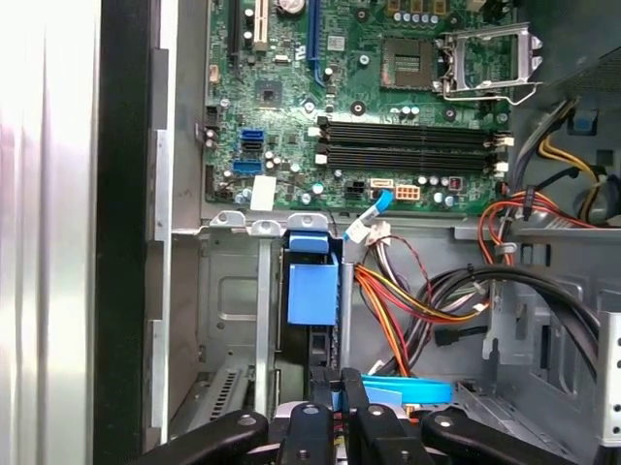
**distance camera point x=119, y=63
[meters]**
0.144

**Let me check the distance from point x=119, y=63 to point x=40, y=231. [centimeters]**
7.0

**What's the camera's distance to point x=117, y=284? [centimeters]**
14.7

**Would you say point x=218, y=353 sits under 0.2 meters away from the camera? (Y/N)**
N

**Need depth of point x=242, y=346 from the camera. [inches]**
12.6

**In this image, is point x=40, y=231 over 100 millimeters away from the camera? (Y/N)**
Y

